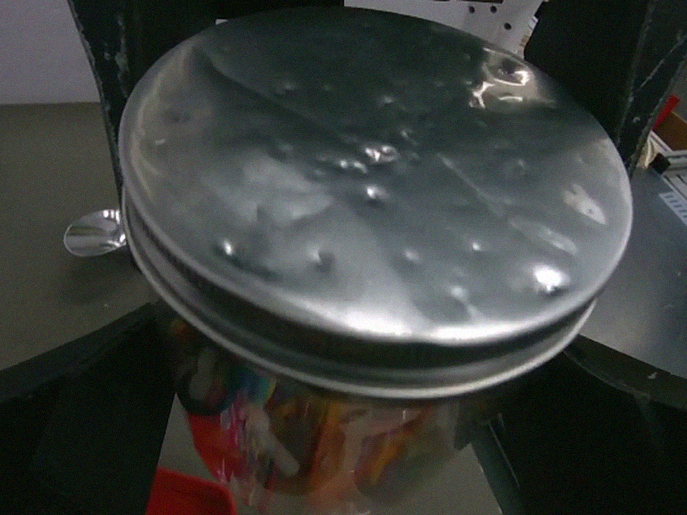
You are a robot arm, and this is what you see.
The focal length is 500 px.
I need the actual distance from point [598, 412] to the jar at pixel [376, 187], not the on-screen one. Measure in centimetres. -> 5.5 centimetres.
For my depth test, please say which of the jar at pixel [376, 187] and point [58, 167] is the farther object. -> Point [58, 167].
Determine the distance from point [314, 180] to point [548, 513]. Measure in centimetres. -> 8.8 centimetres.
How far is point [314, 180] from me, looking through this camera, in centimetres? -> 6.6 centimetres.
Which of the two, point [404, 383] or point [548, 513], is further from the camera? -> Point [548, 513].
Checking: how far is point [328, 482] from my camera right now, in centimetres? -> 9.2 centimetres.
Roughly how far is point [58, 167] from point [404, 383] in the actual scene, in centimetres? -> 66.5 centimetres.
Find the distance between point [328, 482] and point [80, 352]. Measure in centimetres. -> 5.4 centimetres.
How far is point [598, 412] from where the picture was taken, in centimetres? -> 8.5 centimetres.
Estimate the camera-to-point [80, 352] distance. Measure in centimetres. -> 9.7 centimetres.
